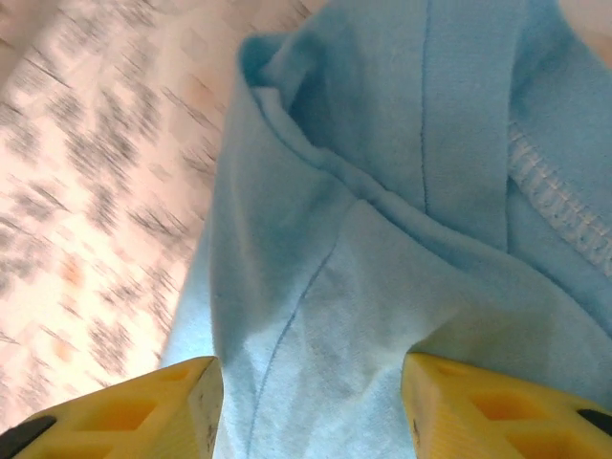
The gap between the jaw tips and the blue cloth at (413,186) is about 5.1 cm.
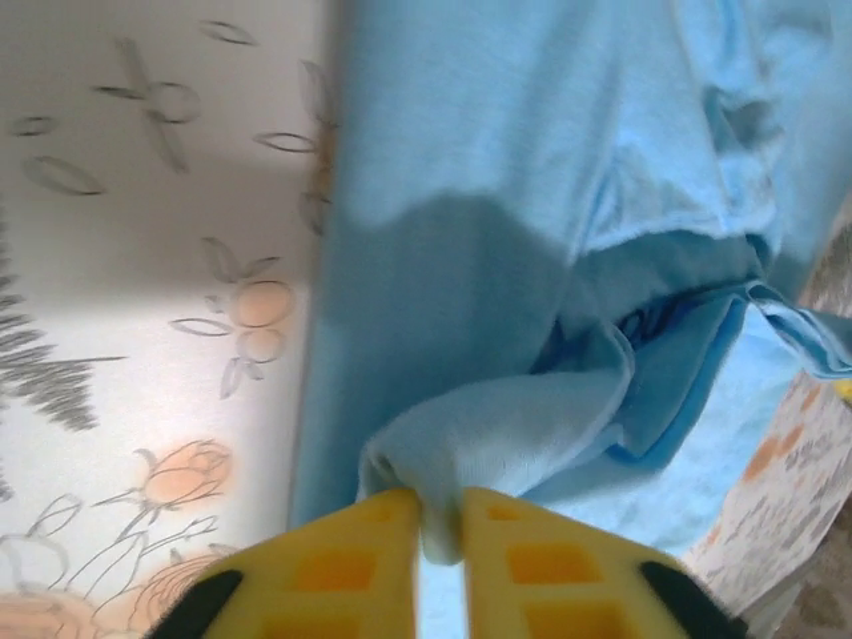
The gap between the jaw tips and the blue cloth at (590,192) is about 8.4 cm.
